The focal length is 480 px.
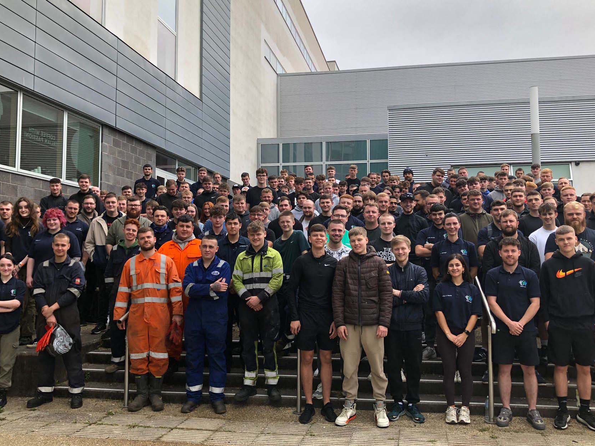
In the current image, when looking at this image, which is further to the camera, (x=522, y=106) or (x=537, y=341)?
(x=522, y=106)

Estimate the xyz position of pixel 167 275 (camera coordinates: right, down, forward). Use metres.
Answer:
(-1.61, 0.65, 5.96)

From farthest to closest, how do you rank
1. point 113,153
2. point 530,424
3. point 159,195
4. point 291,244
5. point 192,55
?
point 192,55 → point 113,153 → point 159,195 → point 291,244 → point 530,424

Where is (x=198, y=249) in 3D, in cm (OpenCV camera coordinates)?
(-135, 37, 657)

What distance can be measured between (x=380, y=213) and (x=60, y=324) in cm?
472

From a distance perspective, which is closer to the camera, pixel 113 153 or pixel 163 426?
pixel 163 426

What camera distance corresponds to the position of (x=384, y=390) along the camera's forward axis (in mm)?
5231

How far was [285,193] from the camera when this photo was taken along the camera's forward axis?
10.3 meters

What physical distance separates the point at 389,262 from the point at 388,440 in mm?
2269

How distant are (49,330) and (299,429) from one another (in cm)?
322

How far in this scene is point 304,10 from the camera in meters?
37.2

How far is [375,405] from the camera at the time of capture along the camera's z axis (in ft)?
17.5

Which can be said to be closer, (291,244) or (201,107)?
(291,244)

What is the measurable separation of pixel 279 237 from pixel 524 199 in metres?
3.87

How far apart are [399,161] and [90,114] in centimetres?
1334

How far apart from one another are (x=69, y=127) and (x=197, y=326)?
26.6ft

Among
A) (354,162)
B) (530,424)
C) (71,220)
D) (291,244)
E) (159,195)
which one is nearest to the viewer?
(530,424)

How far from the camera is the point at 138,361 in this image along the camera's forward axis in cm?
581

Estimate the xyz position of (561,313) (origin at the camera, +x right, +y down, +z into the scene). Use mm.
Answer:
(2849, 981, 5122)

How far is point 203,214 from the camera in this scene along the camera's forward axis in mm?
8348

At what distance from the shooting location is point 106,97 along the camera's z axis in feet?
41.9

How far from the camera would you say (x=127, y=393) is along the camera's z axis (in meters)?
5.89

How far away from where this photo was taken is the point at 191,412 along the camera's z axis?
571 cm
